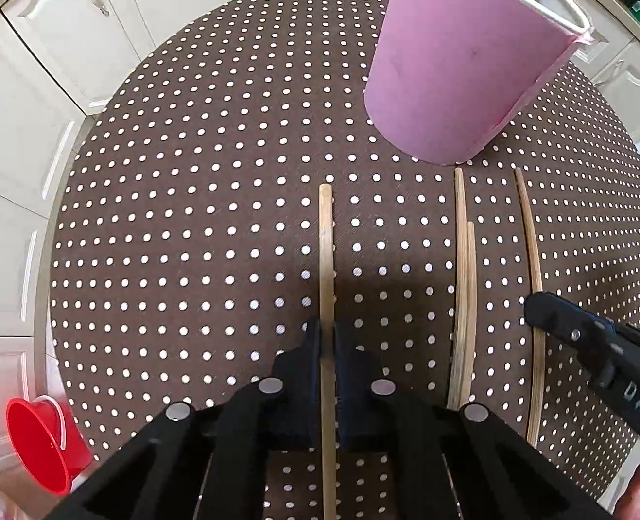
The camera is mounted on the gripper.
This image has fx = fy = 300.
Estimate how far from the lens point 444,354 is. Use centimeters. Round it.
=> 13 cm
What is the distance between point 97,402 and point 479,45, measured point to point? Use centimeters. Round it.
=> 22 cm
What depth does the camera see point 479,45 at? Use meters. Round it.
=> 0.06 m
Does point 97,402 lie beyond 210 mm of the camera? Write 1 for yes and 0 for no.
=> 0
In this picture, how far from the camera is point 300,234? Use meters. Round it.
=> 0.13 m
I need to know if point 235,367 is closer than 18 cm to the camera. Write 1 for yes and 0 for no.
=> 1
